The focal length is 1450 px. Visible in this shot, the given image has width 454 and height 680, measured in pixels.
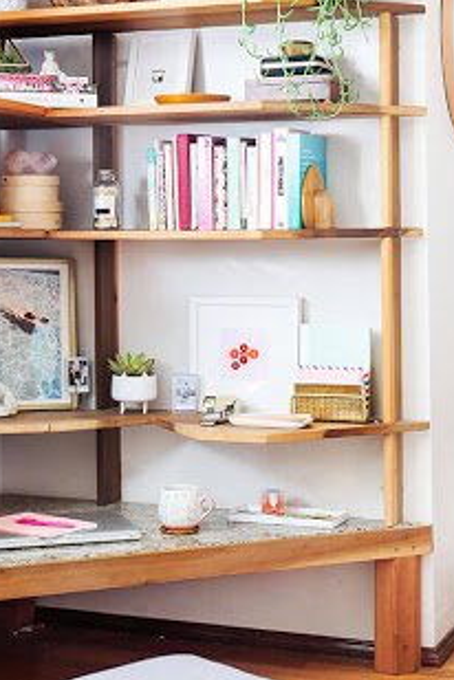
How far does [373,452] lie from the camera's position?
11.9 ft

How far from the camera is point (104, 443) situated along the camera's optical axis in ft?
12.6

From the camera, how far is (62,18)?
11.7 ft

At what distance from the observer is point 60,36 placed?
3837 millimetres

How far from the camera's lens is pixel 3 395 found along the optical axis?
12.0ft

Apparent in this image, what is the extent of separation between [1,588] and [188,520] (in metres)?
0.49

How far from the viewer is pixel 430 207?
353 cm

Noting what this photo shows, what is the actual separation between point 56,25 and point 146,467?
1184 millimetres

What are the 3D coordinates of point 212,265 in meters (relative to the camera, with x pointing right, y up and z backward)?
(-0.04, 0.19, -3.75)

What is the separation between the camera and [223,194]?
350cm

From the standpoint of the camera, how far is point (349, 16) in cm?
338

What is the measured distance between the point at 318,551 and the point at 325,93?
3.56ft

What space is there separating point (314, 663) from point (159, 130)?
1418 millimetres

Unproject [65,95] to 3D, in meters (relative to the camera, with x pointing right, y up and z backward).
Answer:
(-0.41, 0.61, -3.62)

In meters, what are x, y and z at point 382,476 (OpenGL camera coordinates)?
(0.39, -0.34, -3.61)

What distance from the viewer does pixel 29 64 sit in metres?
3.77

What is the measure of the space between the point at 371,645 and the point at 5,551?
952 millimetres

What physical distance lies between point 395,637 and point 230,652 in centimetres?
44
